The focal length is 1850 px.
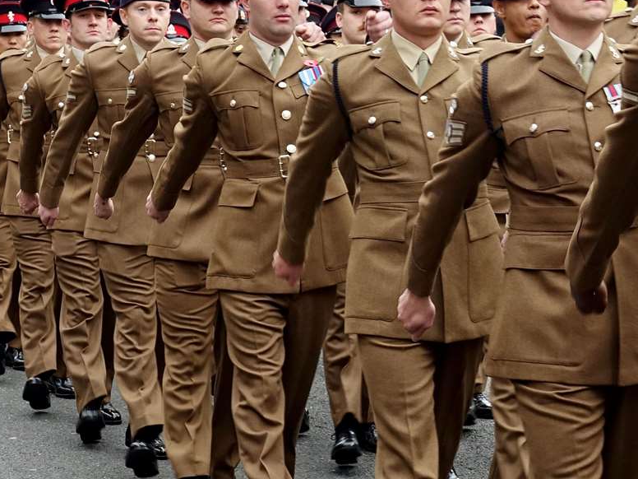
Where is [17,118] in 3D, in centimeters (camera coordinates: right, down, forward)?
(-193, -78, 1197)

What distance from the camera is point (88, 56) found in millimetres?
9527

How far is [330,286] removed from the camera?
731 cm

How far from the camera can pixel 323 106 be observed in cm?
644

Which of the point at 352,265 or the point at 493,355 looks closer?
the point at 493,355

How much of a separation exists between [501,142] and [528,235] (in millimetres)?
291

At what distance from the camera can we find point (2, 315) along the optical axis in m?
12.2

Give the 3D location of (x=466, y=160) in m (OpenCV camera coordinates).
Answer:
(0.43, -0.23, 5.42)

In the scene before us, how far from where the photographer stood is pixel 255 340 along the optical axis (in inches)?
284

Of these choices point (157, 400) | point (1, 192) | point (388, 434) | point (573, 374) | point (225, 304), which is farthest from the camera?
point (1, 192)

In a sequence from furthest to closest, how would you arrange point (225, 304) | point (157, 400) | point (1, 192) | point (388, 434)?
point (1, 192) > point (157, 400) > point (225, 304) > point (388, 434)

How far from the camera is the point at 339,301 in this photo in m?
10.4

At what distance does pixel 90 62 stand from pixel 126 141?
3.21ft

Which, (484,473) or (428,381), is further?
(484,473)

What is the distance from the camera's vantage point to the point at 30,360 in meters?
10.9

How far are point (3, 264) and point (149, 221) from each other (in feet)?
11.7

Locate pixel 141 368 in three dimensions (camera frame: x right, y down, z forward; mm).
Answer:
(-844, 614, 8860)

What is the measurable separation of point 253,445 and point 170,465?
1.81 meters

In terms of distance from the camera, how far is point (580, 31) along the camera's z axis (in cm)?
547

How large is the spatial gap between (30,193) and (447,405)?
4796 millimetres

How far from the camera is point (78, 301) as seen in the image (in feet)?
32.6

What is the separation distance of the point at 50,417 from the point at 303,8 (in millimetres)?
3179

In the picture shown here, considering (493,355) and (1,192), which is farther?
(1,192)
